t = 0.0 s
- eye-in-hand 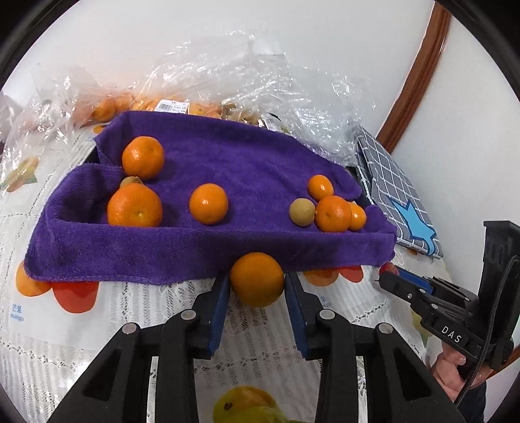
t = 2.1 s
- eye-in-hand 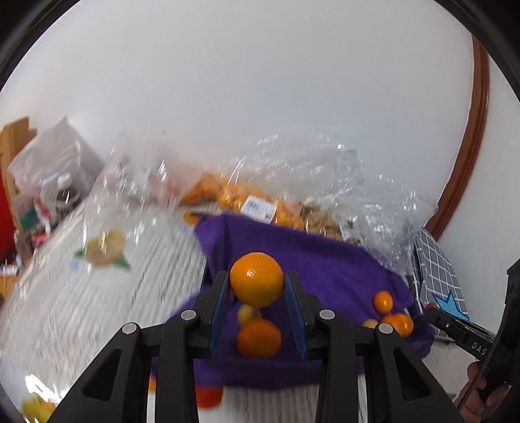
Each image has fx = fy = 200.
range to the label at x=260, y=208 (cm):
35
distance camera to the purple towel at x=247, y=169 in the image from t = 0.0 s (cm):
24
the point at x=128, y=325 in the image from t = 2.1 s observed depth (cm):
6
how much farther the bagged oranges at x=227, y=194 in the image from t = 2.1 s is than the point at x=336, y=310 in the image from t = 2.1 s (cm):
12
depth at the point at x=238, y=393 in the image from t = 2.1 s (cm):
13
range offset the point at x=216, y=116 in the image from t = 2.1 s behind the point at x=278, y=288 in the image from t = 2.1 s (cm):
26
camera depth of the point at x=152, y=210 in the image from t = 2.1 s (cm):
25
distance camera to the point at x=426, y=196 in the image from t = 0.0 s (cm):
45
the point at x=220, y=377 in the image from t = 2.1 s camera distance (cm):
13
